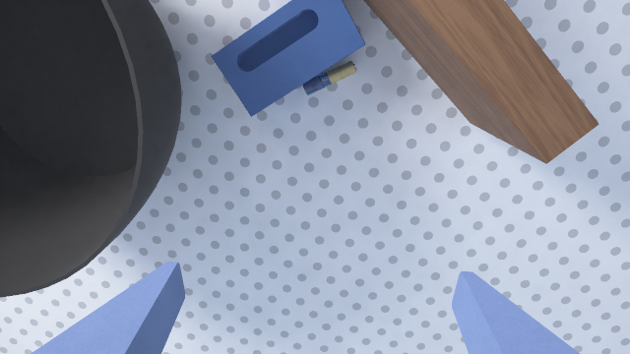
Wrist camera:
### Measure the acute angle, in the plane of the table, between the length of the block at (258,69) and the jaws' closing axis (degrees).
33

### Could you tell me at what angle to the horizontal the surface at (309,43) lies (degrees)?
0

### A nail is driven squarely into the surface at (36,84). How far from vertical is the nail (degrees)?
0

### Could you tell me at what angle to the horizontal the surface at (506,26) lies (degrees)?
0

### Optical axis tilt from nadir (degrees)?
19

